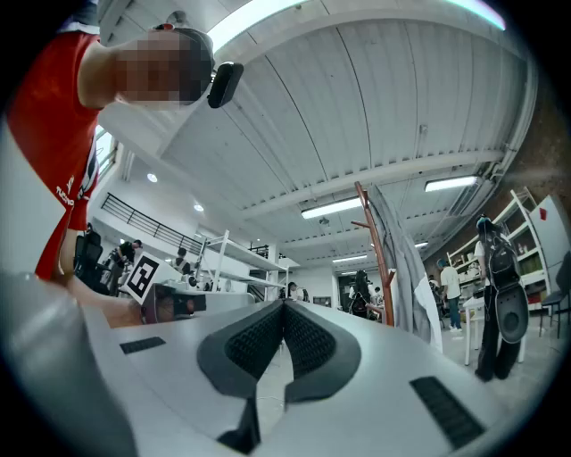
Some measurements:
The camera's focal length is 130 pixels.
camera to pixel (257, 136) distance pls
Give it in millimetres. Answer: 1538
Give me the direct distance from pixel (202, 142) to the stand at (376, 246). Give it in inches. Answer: 91.5
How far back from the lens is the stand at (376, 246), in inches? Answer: 20.5
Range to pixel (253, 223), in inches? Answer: 129.8
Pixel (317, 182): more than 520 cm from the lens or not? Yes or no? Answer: no
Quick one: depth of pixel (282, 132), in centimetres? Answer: 149.0
